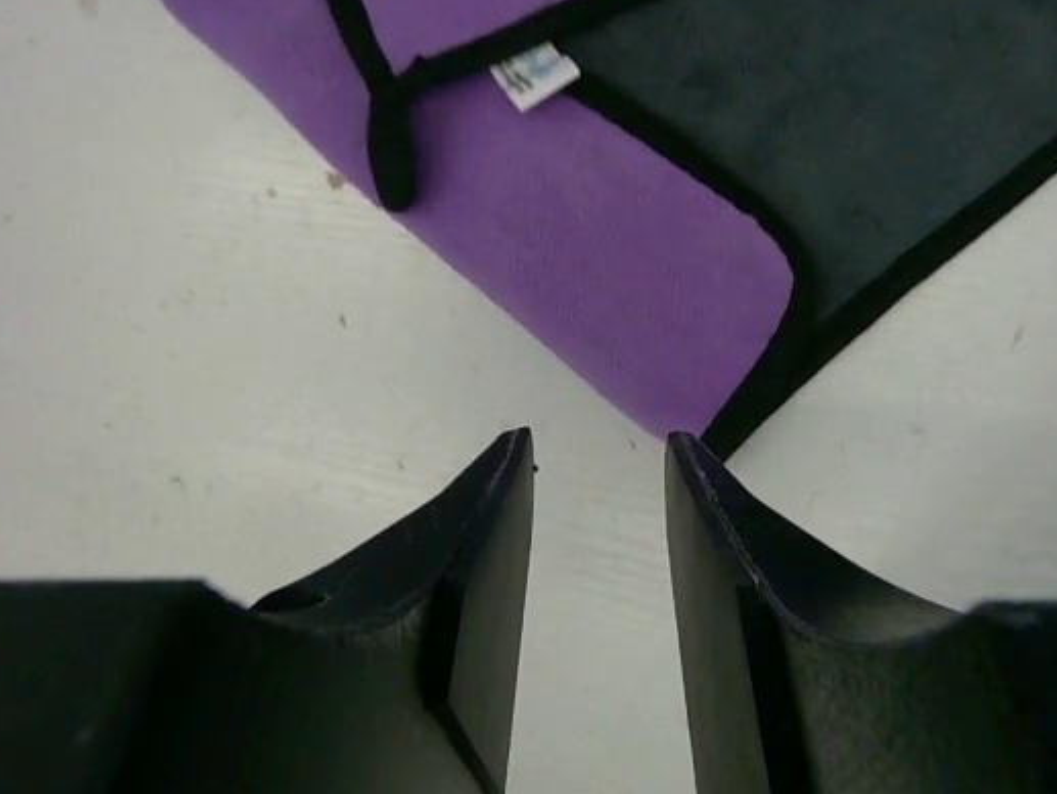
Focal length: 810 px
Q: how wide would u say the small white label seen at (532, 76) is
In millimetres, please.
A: Close to 21 mm.
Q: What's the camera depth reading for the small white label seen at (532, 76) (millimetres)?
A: 250 mm or so.
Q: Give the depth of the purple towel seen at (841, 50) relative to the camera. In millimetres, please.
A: I'd say 244 mm.
